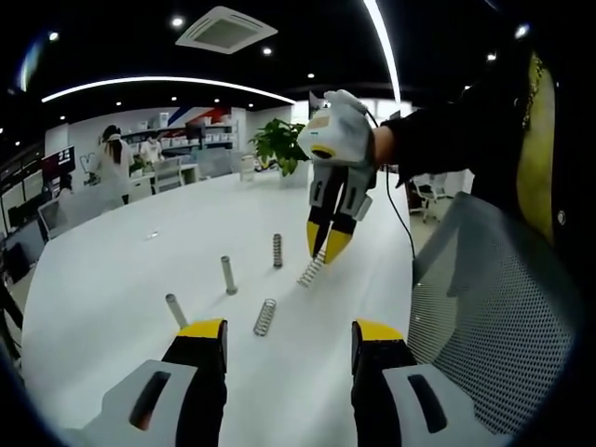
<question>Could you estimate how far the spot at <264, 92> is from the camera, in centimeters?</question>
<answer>Close to 444.2 cm.</answer>
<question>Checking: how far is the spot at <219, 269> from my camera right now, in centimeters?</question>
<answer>Approximately 31.4 cm.</answer>
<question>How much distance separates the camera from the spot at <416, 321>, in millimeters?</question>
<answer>Approximately 211 mm.</answer>
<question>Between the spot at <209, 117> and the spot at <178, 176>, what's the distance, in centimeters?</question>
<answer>They're about 361.7 cm apart.</answer>
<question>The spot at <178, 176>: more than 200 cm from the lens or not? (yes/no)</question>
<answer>Yes</answer>
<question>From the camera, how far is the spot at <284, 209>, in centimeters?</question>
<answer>61.0 cm, roughly.</answer>
